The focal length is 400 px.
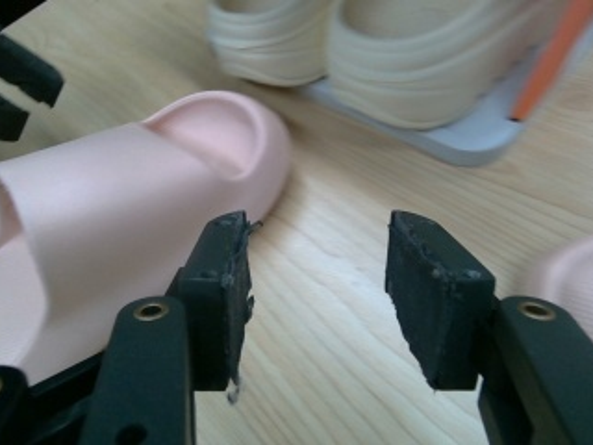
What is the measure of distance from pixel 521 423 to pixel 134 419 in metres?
0.06

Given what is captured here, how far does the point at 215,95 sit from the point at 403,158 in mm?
111

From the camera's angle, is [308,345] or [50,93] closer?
[308,345]

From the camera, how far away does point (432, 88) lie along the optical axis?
195 millimetres

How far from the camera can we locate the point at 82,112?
318 mm

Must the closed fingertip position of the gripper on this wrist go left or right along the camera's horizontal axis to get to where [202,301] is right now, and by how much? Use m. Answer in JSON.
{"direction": "left", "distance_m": 0.023}

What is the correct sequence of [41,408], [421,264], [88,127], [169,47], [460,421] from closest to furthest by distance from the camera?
[41,408] → [421,264] → [460,421] → [88,127] → [169,47]

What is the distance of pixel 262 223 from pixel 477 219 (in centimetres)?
11.1

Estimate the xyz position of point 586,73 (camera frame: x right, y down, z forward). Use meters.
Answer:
(0.166, -0.085, 0.233)

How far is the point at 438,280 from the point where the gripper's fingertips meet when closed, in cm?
4.2

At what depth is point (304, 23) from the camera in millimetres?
227

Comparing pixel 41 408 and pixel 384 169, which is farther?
pixel 384 169

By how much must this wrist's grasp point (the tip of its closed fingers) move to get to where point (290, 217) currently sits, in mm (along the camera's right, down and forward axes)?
(-10, -9, 111)

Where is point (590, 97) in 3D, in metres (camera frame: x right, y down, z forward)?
(0.161, -0.069, 0.224)

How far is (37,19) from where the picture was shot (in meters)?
0.42

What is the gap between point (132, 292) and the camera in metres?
0.18

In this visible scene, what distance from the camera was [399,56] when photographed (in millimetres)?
187

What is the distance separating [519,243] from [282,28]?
167mm

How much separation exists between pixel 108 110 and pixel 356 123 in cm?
19.7

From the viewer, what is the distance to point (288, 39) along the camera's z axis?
0.23m

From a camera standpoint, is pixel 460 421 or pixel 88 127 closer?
pixel 460 421

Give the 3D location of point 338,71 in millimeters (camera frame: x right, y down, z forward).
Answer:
(22, -79, 212)

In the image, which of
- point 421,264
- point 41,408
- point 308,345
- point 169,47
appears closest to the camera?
point 41,408

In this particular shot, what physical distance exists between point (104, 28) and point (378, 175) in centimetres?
32.1

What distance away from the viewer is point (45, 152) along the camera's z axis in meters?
0.18

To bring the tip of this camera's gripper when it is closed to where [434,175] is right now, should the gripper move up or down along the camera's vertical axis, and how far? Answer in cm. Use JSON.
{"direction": "up", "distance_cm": 3.2}

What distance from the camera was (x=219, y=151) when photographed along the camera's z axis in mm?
232
